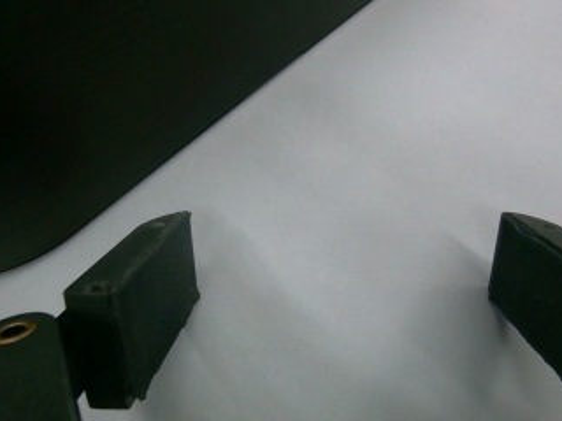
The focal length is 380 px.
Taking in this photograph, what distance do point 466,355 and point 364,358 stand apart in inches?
1.01

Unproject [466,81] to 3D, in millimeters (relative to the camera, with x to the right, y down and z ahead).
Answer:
(69, -48, 136)

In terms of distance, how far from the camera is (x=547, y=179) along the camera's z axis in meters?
0.113

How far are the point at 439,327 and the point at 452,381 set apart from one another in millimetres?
13

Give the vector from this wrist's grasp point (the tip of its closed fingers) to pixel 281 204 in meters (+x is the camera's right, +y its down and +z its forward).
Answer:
(-0.018, -0.008, 0.007)

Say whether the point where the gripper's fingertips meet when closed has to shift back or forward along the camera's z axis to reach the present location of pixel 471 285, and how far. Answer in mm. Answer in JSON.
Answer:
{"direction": "back", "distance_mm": 20}

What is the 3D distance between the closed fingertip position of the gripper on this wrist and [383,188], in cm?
2.0

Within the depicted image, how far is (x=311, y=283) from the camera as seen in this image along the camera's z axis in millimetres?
105

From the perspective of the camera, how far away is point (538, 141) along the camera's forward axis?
0.395ft

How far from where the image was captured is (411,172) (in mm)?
119

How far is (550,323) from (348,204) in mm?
61

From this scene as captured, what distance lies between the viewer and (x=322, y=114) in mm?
134

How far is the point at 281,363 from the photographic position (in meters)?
0.096

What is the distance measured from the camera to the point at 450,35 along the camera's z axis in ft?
0.487

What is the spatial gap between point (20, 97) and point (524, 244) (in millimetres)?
108

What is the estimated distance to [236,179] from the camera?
12.4 cm

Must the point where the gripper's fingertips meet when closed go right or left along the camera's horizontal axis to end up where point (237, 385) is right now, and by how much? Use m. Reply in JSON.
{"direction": "left", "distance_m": 0.029}

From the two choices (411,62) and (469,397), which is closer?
(469,397)

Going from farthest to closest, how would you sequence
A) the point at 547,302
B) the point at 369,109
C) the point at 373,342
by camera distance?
the point at 369,109, the point at 373,342, the point at 547,302

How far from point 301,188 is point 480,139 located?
0.063 m

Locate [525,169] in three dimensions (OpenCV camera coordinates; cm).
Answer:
(7.9, -1.3, 11.6)

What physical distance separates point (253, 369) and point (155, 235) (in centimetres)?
4.3

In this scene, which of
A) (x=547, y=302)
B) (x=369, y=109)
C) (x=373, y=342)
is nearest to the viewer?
(x=547, y=302)

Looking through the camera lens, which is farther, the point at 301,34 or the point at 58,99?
the point at 301,34

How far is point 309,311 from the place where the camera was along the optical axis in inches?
4.01

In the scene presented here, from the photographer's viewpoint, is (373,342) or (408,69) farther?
(408,69)

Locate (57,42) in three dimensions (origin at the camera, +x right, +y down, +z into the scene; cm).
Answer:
(-4.5, -3.4, 8.0)
